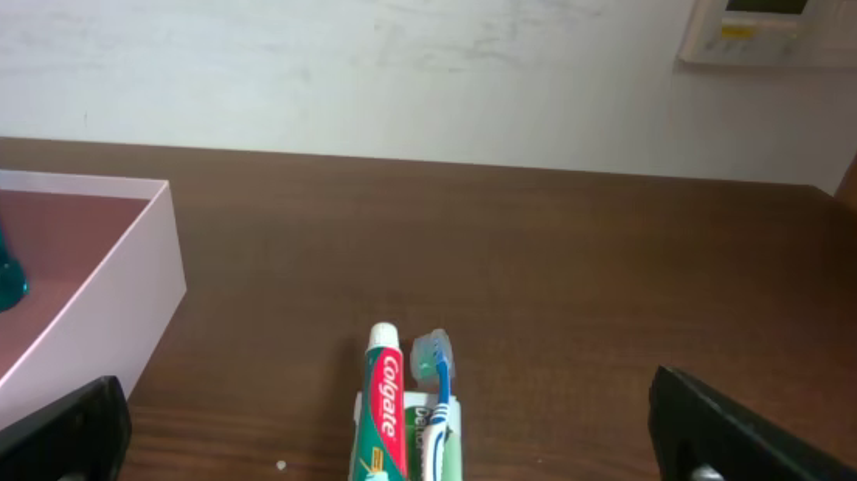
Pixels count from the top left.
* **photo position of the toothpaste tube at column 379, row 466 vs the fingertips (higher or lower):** Lower.
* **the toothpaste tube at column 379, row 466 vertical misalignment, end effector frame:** 11.5 cm down.
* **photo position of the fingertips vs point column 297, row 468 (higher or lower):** Higher.
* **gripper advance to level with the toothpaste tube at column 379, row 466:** 8.0 cm.
